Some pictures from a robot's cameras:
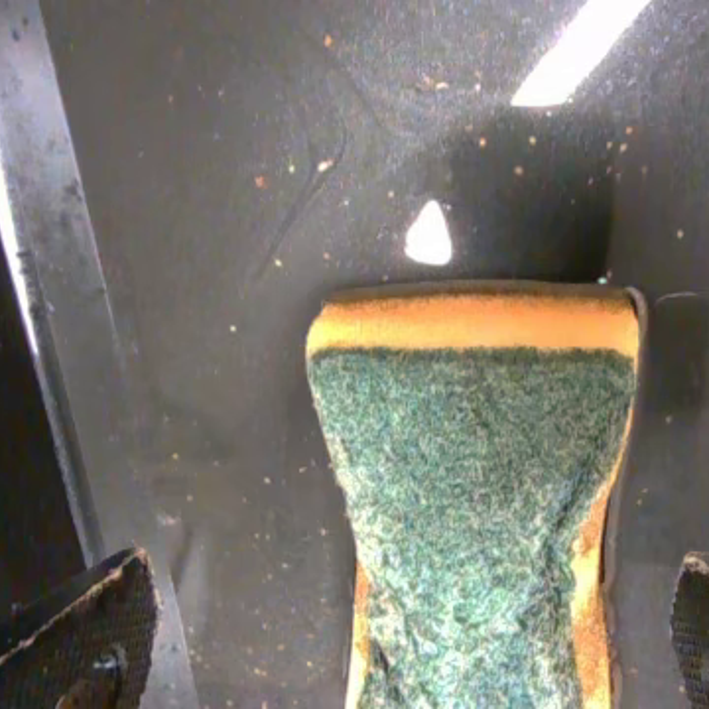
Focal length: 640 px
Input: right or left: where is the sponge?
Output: right
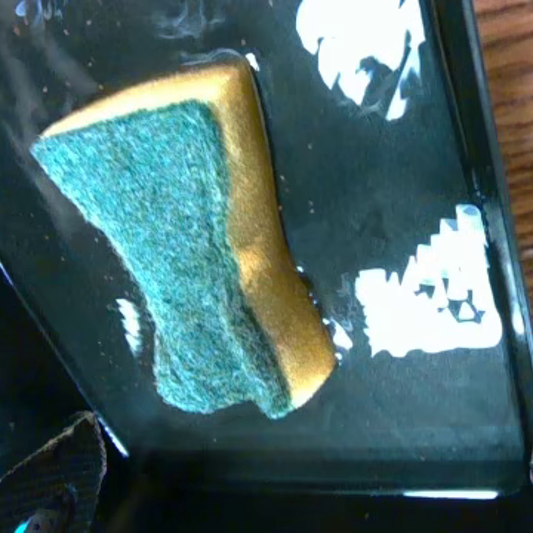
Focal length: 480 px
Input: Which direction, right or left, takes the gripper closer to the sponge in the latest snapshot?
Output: left
